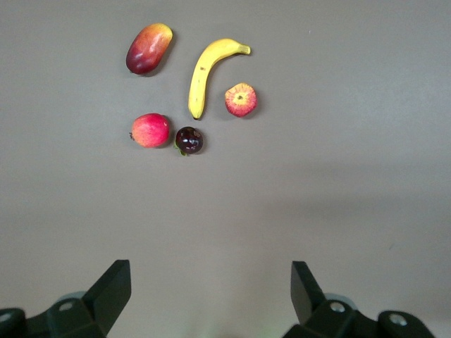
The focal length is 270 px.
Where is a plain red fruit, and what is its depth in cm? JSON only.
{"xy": [149, 133], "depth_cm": 57.8}
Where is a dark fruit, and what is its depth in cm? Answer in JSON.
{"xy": [188, 137], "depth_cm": 58.5}
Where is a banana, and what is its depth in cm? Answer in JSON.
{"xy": [221, 48], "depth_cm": 57.1}
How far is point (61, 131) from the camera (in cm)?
65.2
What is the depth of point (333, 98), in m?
0.605
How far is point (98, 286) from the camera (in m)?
0.120
